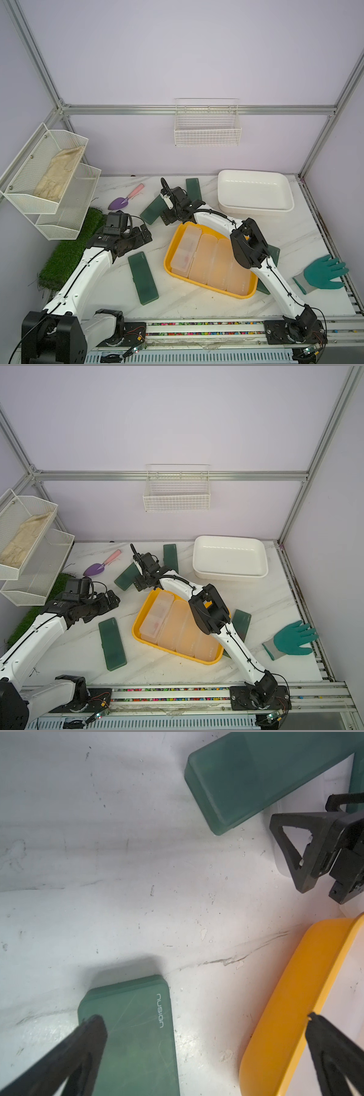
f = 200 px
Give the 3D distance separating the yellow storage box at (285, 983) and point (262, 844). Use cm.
~15.1 cm.
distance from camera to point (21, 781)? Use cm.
~17.3 cm.
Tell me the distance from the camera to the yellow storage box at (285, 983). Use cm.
~21.5 cm.
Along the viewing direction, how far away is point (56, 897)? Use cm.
~18.0 cm.
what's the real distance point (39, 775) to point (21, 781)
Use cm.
~1.3 cm.
